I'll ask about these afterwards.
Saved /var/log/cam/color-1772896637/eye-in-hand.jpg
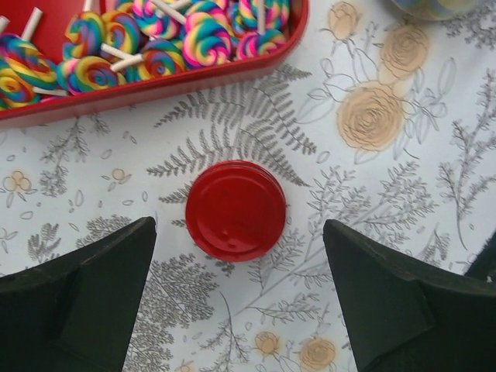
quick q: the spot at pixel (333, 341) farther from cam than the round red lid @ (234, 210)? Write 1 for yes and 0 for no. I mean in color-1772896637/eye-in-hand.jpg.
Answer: 1
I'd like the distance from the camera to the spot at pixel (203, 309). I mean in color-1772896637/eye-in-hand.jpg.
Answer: Looks like 21.9 centimetres.
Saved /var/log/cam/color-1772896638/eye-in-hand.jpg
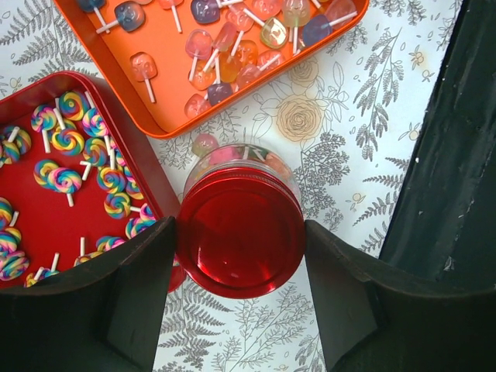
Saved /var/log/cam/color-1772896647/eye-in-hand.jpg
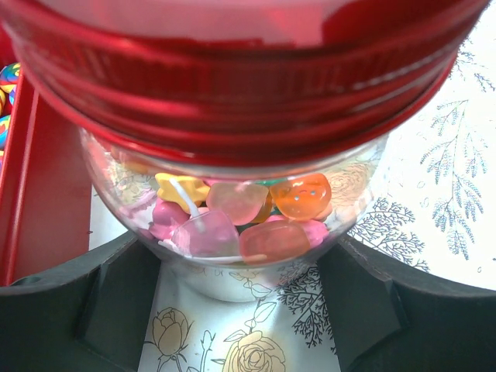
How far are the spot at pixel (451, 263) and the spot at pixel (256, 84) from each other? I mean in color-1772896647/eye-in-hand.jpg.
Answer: Just about 15.4 centimetres.
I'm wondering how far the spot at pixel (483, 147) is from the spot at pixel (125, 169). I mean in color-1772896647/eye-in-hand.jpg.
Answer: I get 20.2 centimetres.
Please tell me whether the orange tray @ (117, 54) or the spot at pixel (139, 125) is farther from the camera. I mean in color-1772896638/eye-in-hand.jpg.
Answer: Farther: the orange tray @ (117, 54)
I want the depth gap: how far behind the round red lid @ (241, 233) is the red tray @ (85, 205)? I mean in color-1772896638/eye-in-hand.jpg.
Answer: Around 14.3 centimetres deeper.
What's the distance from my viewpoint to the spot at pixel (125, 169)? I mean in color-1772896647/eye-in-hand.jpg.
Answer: That's 6.4 centimetres.
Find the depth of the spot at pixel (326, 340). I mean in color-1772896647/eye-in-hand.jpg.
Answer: Around 2.9 centimetres.
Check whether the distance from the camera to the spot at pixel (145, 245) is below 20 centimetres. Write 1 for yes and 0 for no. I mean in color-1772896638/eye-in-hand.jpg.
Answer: 1
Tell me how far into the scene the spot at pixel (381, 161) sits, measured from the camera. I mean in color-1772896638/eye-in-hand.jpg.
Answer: Maybe 27.4 centimetres.
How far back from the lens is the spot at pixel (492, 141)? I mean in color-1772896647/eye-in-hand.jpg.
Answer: It's roughly 17.8 centimetres from the lens.
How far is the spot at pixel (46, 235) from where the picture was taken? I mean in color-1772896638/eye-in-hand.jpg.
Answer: 29.2 centimetres from the camera.
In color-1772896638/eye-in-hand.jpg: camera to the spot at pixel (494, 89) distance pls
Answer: Depth: 26.0 centimetres.
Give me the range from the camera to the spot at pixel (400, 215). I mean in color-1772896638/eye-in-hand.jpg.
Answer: 28.7 centimetres or so.
